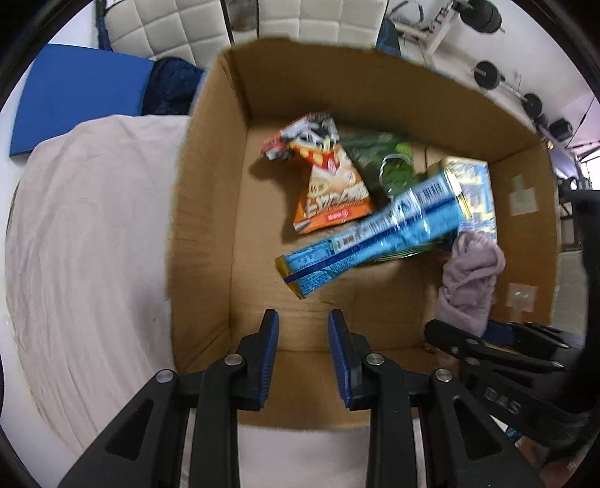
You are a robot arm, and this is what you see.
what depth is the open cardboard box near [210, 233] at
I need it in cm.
15.4 centimeters
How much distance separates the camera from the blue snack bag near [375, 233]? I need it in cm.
16.5 centimeters
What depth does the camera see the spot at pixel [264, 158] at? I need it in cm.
21.2 centimeters
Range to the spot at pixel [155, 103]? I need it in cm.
45.0 centimeters
